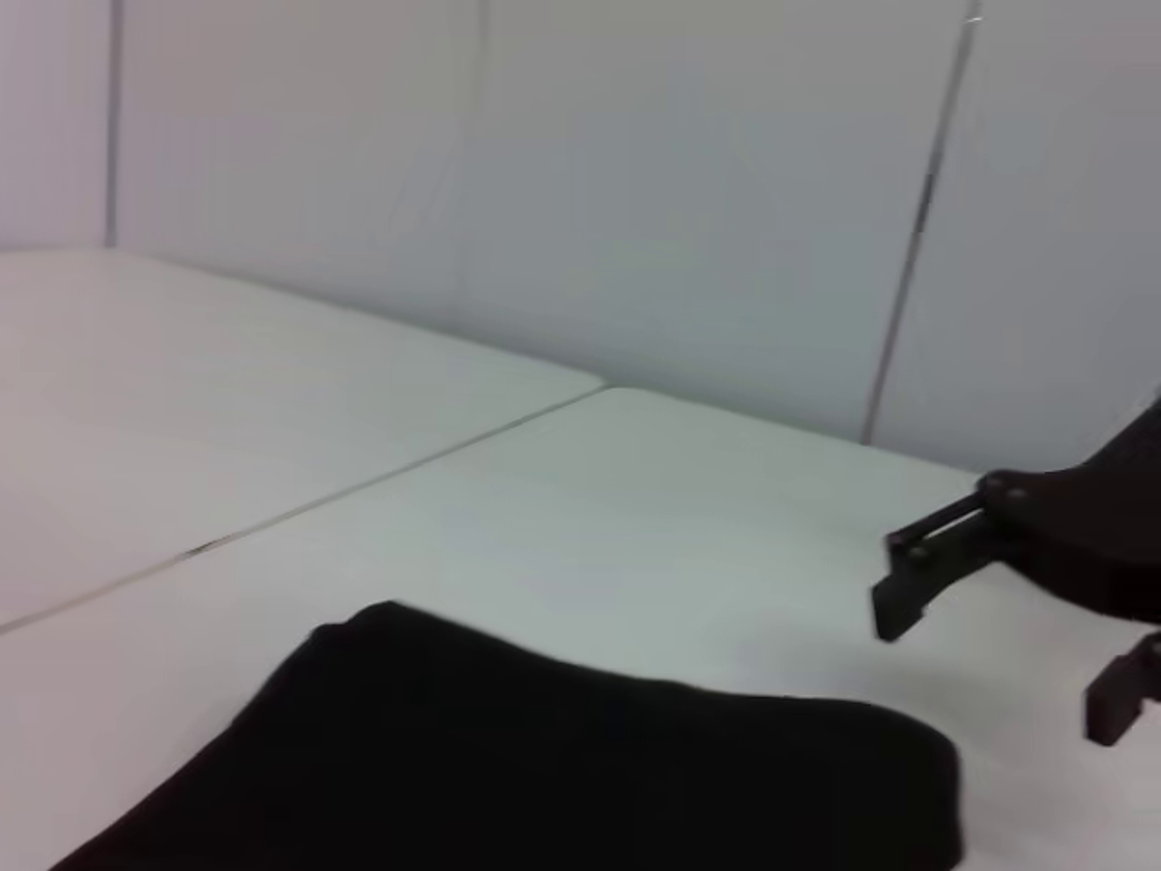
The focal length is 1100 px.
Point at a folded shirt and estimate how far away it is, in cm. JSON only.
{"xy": [546, 772], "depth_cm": 37.2}
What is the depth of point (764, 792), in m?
0.374
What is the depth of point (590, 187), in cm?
87.2
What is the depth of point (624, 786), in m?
0.370
